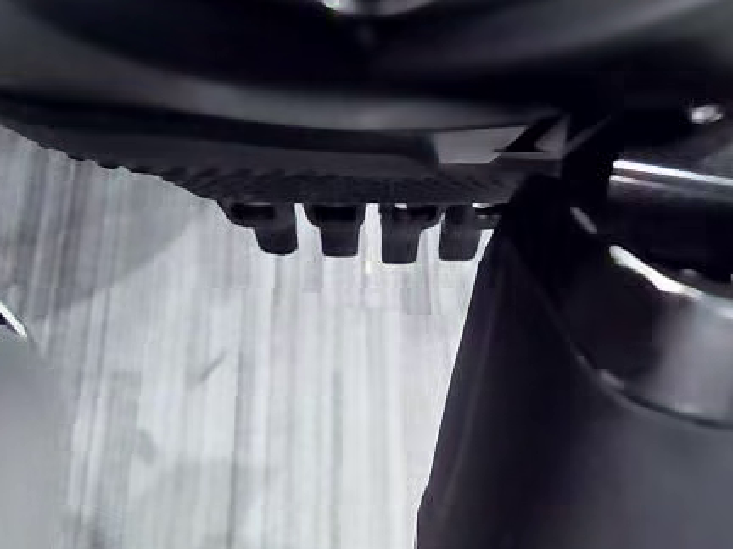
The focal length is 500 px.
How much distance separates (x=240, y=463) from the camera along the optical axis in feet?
2.18

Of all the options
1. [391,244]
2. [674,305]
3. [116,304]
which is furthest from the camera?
[116,304]

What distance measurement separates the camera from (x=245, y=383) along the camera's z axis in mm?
686

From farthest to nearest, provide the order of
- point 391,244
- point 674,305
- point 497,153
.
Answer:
point 391,244
point 497,153
point 674,305

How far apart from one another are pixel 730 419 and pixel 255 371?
686 millimetres

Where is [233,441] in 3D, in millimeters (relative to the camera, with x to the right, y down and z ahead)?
(-176, 222, 666)

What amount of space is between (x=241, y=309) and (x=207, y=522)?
0.28 meters

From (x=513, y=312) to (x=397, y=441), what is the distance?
2.419 ft

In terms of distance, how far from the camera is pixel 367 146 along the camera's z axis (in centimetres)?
6.5

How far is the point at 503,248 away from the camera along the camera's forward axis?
0.220 ft

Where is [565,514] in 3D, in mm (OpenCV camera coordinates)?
(21, 25, 51)

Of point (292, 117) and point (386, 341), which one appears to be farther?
point (386, 341)

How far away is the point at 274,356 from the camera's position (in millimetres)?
708

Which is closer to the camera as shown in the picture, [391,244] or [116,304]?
[391,244]

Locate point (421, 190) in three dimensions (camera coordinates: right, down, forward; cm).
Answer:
(0.9, -1.4, 8.4)

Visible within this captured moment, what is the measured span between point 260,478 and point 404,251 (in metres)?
0.62

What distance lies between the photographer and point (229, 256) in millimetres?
713

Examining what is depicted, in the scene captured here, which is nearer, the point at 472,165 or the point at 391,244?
the point at 472,165

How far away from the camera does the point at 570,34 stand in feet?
0.16

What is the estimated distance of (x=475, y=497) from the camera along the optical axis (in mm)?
61

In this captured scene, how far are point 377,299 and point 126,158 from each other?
0.72m

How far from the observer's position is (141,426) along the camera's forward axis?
2.070 feet
